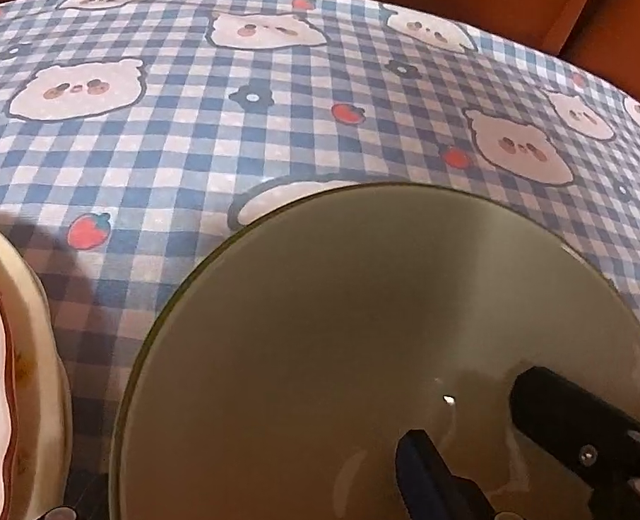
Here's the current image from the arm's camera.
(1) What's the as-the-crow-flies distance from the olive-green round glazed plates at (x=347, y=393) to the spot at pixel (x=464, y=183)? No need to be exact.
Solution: 8 in
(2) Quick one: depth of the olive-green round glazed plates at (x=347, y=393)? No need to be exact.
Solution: 4 in
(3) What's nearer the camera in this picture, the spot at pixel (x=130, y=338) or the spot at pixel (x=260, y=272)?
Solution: the spot at pixel (x=260, y=272)
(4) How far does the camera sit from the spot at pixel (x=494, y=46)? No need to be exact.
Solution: 17 in
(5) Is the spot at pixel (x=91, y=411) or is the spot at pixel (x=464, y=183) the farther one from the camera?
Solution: the spot at pixel (x=464, y=183)
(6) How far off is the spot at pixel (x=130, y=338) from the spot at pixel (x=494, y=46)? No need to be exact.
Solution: 18 in
